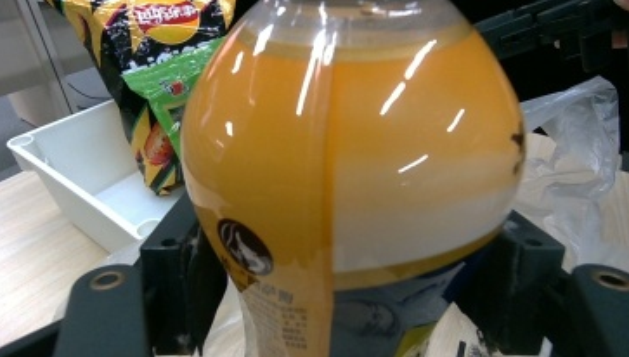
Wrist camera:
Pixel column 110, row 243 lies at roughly 28 cm from the camera.
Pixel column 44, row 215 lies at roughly 34 cm from the camera.
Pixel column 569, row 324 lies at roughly 7 cm from the camera.
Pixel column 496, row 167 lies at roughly 6 cm from the camera.
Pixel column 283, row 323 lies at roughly 7 cm from the camera.
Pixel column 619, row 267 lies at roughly 32 cm from the camera.
